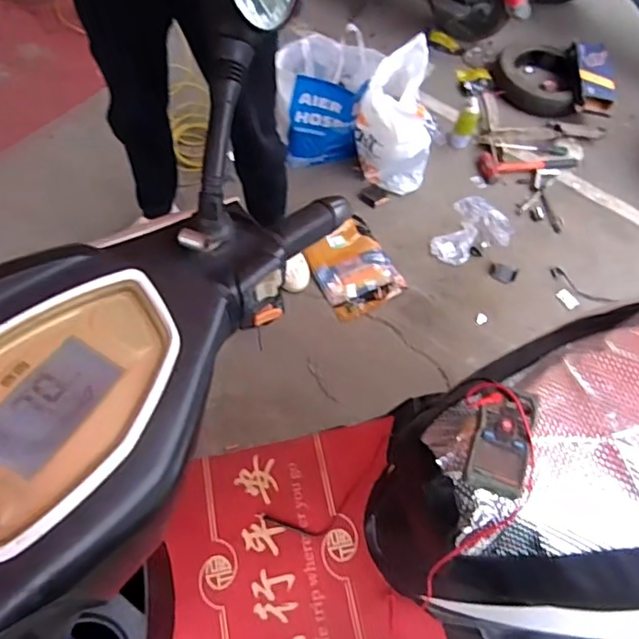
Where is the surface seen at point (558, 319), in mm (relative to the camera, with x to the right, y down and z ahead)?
(673, -1, 1601)

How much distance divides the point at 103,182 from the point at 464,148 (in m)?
1.103

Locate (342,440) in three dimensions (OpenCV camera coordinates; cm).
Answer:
(4.0, 20.9, 97.9)

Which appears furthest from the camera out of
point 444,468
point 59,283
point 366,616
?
point 366,616

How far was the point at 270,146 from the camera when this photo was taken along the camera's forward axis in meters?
1.300

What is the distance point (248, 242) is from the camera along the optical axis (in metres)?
0.429

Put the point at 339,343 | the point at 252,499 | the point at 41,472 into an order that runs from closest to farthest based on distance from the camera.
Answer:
the point at 41,472
the point at 252,499
the point at 339,343

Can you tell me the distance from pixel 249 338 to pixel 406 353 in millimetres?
416

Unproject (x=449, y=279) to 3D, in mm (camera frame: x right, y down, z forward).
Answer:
(366, -113, 1609)

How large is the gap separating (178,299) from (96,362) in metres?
0.068

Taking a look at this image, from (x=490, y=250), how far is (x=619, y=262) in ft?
1.278

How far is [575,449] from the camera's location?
607 millimetres

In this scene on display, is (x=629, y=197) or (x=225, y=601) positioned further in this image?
(x=629, y=197)

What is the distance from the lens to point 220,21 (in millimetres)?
368

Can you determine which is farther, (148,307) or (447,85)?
(447,85)

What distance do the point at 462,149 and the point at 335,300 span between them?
677 mm

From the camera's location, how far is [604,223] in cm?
174.1

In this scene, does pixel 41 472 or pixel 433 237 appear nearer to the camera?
pixel 41 472

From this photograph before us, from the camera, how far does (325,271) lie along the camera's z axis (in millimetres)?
1570

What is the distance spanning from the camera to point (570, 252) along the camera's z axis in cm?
168.1

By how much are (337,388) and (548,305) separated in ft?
2.182

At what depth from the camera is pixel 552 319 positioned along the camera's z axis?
63.16 inches

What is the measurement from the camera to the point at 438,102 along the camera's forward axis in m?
1.896
